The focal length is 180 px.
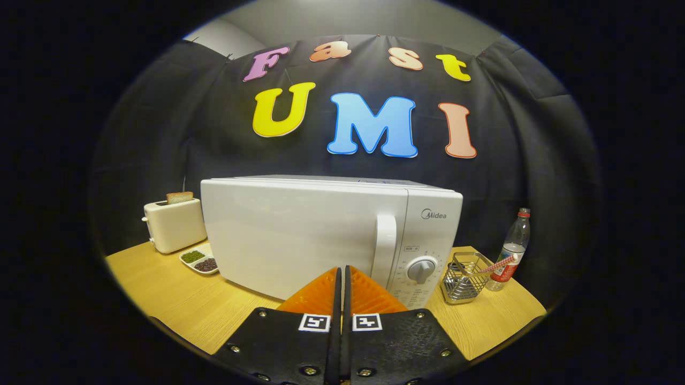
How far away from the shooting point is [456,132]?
1.884 feet

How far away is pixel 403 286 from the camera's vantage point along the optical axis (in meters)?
0.194

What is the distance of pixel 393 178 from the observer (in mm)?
621

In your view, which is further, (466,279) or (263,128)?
(263,128)

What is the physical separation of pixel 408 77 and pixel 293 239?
0.864 m

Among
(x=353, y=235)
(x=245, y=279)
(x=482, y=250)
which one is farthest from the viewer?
(x=482, y=250)

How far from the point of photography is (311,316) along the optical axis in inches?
2.64

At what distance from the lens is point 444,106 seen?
0.571m

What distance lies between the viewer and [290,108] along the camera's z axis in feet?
2.081

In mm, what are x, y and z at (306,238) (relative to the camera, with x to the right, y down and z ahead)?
(-48, 51, 193)

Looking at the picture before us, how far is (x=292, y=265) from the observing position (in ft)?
0.673

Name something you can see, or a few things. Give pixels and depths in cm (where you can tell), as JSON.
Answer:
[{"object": "plastic bottle", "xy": [512, 251]}, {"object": "wire mesh holder", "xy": [464, 278]}, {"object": "cream toaster", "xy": [174, 224]}, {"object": "round dial", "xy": [421, 270], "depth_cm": 17.8}, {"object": "white microwave", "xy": [299, 235], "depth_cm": 19.4}, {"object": "wooden table", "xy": [176, 305]}]

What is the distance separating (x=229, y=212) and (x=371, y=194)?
192 millimetres

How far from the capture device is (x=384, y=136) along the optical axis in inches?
24.05

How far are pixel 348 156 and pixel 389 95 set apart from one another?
1.171ft

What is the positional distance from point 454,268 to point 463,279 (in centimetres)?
5.5

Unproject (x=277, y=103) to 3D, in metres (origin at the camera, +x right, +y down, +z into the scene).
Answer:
(-0.320, -0.500, 0.637)
